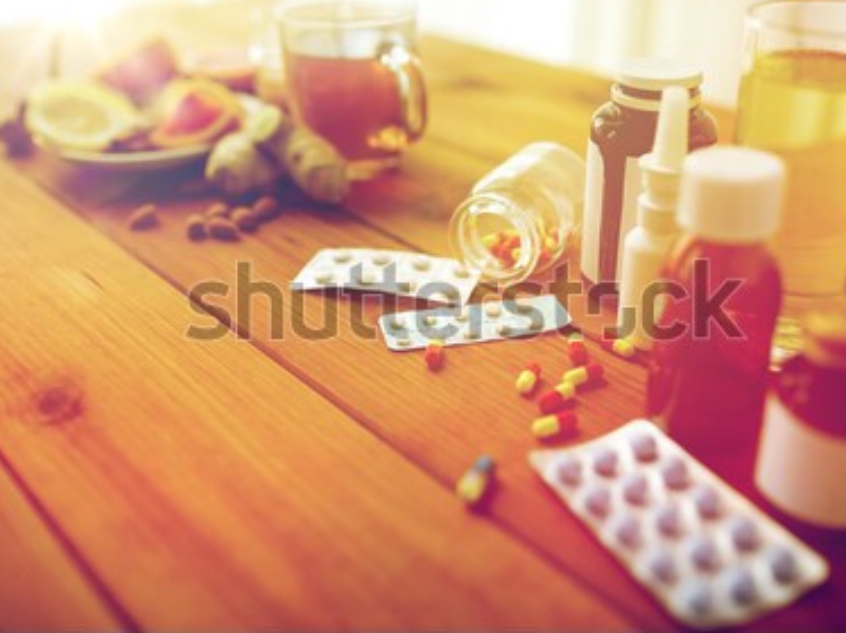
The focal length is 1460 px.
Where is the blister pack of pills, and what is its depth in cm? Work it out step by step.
Position in the image: (679, 527)
Edge pixels: (537, 451), (792, 600)
Apparent span = √((792 - 537)² + (600 - 451)²) = 295 px
Actual span ≈ 9.7 cm
Depth = focal length × actual span / apparent span = 1460 × 9.7 / 295 = 48.0 cm
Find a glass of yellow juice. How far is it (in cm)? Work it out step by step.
Position in the image: (826, 129)
Edge pixels: (795, 351), (840, 3)
Apparent span = √((840 - 795)² + (351 - 3)²) = 351 px
Actual span ≈ 13.1 cm
Depth = focal length × actual span / apparent span = 1460 × 13.1 / 351 = 54.5 cm
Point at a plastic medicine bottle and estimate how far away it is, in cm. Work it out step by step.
Position in the image: (711, 317)
Edge pixels: (702, 457), (736, 148)
Apparent span = √((736 - 702)² + (457 - 148)²) = 311 px
Actual span ≈ 11.0 cm
Depth = focal length × actual span / apparent span = 1460 × 11.0 / 311 = 51.6 cm
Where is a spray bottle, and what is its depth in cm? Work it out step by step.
Position in the image: (654, 218)
Edge pixels: (636, 347), (677, 87)
Apparent span = √((677 - 636)² + (347 - 87)²) = 263 px
Actual span ≈ 9.8 cm
Depth = focal length × actual span / apparent span = 1460 × 9.8 / 263 = 54.4 cm
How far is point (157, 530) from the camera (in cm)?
48.4
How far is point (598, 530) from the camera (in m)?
0.480
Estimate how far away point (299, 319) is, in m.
0.603
